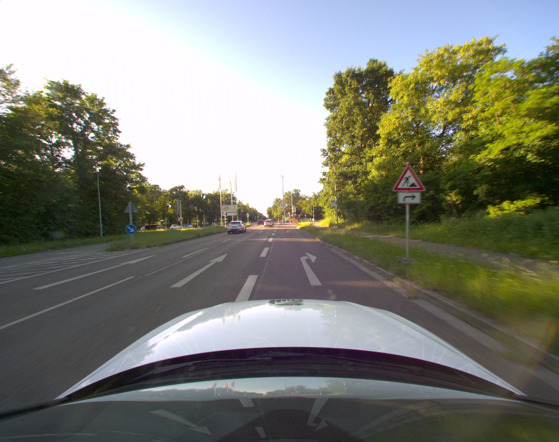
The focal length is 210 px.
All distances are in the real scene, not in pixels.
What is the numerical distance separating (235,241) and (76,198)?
22545mm

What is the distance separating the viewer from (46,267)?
25.7ft

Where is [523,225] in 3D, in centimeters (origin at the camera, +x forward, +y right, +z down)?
(766, 881, 21)

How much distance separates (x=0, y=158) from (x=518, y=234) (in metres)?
33.2

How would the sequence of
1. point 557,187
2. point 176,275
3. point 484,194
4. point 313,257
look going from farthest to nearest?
1. point 557,187
2. point 484,194
3. point 313,257
4. point 176,275

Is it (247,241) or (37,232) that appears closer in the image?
(247,241)

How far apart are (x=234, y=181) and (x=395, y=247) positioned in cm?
3851

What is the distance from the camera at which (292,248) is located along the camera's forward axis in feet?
36.6

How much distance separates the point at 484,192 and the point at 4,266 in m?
25.4

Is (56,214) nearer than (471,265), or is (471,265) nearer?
(471,265)

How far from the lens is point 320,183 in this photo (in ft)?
117

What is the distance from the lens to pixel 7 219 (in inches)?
700

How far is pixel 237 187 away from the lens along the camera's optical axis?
42.3m

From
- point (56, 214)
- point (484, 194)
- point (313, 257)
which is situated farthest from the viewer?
point (56, 214)

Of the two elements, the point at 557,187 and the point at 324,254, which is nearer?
the point at 324,254

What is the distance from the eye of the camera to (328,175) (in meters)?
32.7

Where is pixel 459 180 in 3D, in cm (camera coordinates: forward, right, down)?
(1448, 1220, -268)

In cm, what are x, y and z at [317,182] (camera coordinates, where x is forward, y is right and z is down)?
(3589, 582, -625)

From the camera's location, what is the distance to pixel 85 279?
5.90 meters

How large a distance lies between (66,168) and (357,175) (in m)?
41.2

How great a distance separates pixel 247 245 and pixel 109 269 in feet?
22.8

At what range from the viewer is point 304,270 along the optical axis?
6364 millimetres

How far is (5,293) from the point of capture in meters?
4.91
